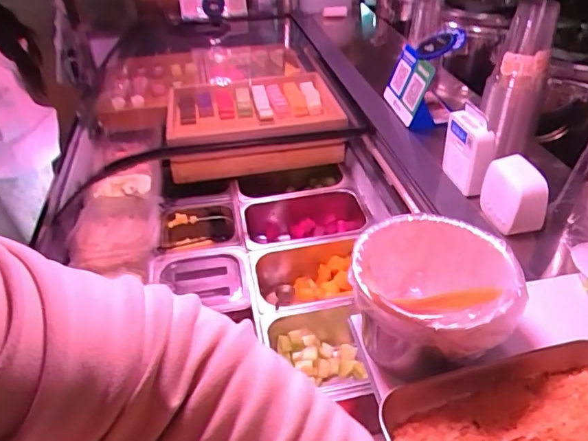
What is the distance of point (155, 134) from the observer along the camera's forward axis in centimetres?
116.8

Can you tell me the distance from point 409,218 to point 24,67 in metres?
1.233

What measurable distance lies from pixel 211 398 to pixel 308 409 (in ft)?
0.181

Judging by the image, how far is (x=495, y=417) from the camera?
1.448 ft

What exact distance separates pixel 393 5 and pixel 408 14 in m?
0.079

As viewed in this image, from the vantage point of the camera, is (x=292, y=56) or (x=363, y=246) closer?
(x=363, y=246)

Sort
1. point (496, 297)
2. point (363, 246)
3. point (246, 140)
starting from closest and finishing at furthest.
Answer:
1. point (496, 297)
2. point (363, 246)
3. point (246, 140)

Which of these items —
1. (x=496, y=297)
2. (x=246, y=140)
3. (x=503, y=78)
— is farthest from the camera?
(x=246, y=140)

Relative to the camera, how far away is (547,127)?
1053 mm

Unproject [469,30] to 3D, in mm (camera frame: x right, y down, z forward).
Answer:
(462, -500, 1236)

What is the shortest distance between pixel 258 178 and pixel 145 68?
510mm

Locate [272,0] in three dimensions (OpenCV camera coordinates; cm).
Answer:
(-6.1, -62.9, 134.9)

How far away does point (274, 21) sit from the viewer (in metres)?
1.376

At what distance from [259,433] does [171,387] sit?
5.4 cm

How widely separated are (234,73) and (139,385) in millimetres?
1270

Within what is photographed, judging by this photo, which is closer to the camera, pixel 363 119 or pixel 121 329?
pixel 121 329

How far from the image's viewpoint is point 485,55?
1.339 meters

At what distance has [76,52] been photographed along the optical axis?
138.9cm

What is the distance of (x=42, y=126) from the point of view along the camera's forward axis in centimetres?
130.7

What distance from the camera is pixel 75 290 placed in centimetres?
24.9

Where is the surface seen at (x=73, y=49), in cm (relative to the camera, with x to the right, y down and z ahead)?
(-63.7, -49.6, 137.6)

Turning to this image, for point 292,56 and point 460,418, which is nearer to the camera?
point 460,418

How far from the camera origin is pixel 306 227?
3.318 feet
